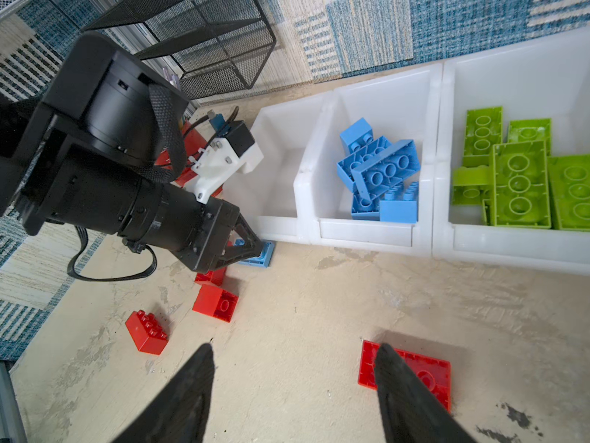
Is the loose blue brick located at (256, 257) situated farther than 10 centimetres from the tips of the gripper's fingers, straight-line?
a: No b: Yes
b
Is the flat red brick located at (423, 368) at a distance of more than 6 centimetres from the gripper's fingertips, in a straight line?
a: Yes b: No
a
